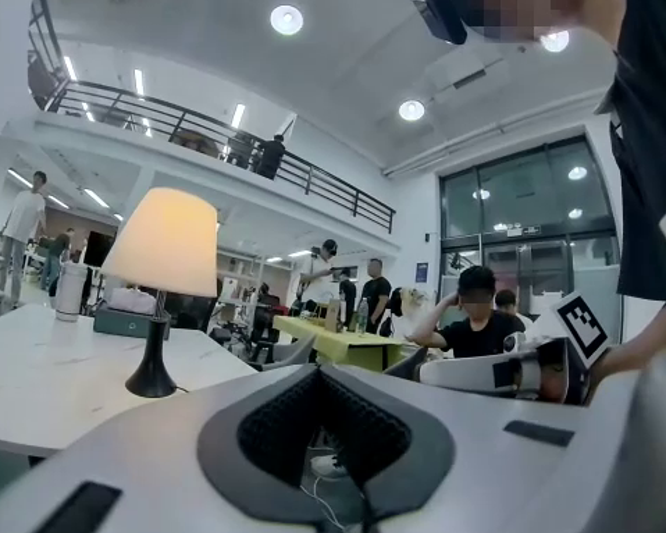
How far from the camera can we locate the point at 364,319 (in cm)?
186.2

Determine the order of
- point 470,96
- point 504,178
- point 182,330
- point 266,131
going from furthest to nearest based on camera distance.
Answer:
point 266,131 > point 504,178 > point 470,96 > point 182,330

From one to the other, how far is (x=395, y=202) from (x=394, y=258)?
5.092 ft

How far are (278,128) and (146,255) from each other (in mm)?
5596

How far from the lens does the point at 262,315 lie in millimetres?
3326

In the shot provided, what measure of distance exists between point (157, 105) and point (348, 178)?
4.140m

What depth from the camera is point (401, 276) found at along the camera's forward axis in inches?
195.68

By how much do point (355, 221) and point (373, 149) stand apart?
2.329 metres

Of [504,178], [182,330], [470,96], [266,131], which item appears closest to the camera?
[182,330]

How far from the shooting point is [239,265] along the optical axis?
318.3 centimetres

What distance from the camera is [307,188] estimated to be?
157.14 inches

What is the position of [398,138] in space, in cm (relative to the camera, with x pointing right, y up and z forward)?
(172.3, 327.8, 485.4)

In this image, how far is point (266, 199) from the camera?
3322 millimetres

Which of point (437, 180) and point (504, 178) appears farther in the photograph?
point (437, 180)

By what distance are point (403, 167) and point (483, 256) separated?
2901 millimetres

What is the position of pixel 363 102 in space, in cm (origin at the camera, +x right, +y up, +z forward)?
(74.0, 365.6, 399.5)

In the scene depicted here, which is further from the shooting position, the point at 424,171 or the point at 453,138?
the point at 424,171

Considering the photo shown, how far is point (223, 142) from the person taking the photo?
3142mm

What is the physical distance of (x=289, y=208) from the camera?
141.14 inches

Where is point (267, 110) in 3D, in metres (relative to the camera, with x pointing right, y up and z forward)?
(-1.448, 3.603, 4.041)

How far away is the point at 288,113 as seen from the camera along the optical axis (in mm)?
4149

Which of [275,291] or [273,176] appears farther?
[275,291]

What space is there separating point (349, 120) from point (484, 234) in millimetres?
3925
